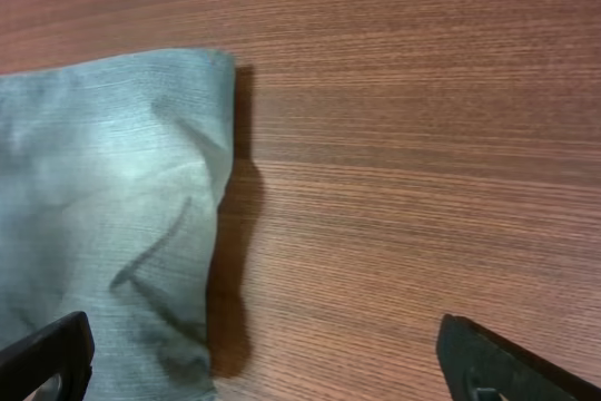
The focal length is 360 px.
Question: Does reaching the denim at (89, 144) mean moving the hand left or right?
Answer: left

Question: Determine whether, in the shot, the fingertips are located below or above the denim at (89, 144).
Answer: below

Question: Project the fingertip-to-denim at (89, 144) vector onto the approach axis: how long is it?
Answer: 196 mm

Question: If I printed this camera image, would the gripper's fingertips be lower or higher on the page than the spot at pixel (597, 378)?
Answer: higher

